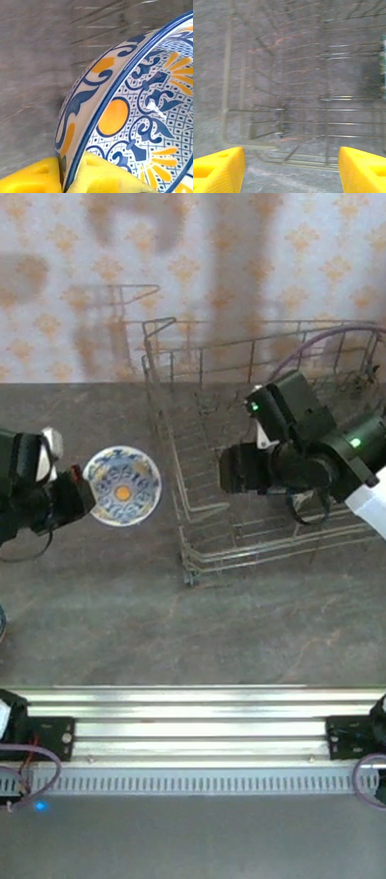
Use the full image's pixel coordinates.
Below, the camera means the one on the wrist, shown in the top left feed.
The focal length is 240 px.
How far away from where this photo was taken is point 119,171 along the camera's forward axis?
78mm

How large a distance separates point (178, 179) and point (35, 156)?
23.1cm

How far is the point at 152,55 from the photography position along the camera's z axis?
13.0 centimetres

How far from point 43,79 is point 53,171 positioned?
0.934 ft

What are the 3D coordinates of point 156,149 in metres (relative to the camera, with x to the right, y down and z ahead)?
(0.037, 0.033, 0.159)

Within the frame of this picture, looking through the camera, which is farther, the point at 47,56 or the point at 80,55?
the point at 80,55

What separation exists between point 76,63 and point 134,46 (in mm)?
311

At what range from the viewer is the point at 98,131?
0.138 meters

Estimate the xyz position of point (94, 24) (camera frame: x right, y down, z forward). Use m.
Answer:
(-0.003, -0.126, 0.411)

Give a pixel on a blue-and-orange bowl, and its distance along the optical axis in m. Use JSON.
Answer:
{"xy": [165, 114], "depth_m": 0.157}

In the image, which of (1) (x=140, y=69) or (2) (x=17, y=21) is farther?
(2) (x=17, y=21)

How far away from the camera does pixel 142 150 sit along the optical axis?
158mm

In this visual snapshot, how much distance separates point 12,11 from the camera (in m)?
0.320

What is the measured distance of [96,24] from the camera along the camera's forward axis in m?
0.413

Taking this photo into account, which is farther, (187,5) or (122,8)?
(187,5)

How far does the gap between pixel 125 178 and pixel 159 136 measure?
0.294 feet

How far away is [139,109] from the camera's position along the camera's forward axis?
0.152 m

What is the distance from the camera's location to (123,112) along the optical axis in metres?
0.146
